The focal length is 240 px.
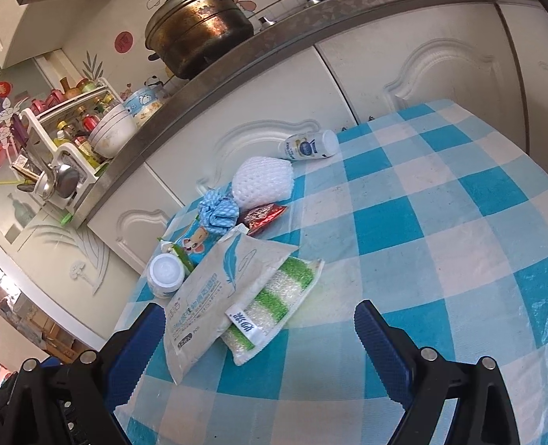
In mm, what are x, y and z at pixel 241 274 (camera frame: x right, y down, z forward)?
(-25, 40, 183)

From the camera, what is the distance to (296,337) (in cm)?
16.0

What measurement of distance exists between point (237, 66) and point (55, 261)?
79.5 centimetres

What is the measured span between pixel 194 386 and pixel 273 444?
9.2cm

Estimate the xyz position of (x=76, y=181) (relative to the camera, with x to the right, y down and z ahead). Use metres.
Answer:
(-0.548, -0.127, 0.507)

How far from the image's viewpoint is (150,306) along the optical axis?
0.306ft

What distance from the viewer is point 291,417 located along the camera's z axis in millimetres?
115

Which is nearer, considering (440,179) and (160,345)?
(440,179)

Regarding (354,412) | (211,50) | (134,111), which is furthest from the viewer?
(134,111)

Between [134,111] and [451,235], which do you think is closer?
[451,235]

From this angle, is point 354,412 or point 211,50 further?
point 211,50

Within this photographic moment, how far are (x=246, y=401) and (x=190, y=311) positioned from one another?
9.3 centimetres

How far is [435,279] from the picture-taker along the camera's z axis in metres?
0.134

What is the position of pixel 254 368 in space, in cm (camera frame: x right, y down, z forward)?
(-1.3, 10.7, 15.6)

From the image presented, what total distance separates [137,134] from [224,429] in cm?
48.5

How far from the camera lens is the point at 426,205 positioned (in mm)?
182

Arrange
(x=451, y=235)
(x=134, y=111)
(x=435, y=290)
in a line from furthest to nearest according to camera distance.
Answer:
(x=134, y=111)
(x=451, y=235)
(x=435, y=290)

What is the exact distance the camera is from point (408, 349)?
0.227ft

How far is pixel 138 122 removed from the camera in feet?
1.846

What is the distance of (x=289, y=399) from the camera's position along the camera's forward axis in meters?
0.125

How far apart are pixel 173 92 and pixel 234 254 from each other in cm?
92.3

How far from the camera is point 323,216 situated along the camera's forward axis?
0.812 ft

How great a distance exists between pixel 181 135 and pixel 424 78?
455 millimetres
